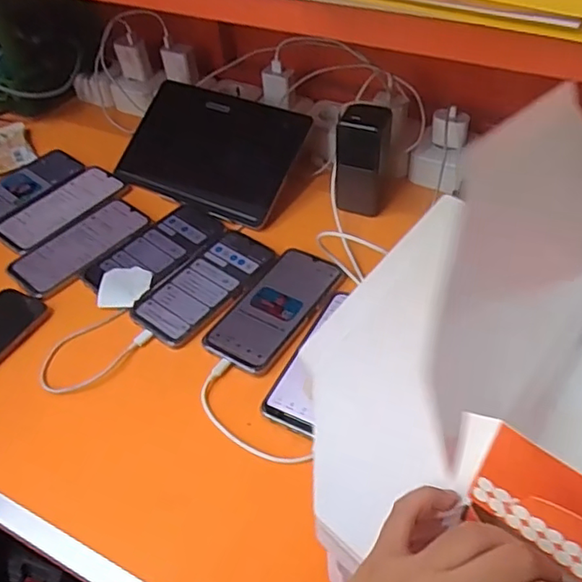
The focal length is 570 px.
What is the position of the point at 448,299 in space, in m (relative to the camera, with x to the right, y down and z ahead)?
(0.058, 0.003, 0.211)

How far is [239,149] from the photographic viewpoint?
746 mm

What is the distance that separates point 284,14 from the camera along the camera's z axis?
0.50 m

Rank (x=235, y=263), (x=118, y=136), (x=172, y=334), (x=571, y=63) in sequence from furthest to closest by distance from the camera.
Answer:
(x=118, y=136)
(x=235, y=263)
(x=172, y=334)
(x=571, y=63)

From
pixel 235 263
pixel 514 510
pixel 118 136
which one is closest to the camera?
pixel 514 510

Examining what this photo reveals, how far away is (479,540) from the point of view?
265 mm

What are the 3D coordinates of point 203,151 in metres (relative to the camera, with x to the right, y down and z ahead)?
(-0.117, -0.185, 0.759)

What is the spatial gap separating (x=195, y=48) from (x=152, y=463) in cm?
59.0

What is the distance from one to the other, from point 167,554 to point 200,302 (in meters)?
0.31

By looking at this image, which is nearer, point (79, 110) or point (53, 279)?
point (53, 279)

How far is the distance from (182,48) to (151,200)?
0.826 ft

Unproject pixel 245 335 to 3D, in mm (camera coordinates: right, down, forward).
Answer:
(-47, 46, 593)

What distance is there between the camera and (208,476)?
0.68 meters

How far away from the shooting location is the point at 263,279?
646 mm

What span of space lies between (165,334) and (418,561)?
0.40 m

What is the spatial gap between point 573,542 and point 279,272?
1.426 ft

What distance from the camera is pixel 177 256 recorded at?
673mm

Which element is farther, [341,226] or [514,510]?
[341,226]

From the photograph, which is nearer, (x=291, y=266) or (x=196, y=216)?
(x=291, y=266)

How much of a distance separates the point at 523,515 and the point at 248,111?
2.014 ft

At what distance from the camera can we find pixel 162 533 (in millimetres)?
675

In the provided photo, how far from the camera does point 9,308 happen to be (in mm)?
631

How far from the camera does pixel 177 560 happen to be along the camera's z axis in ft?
2.23
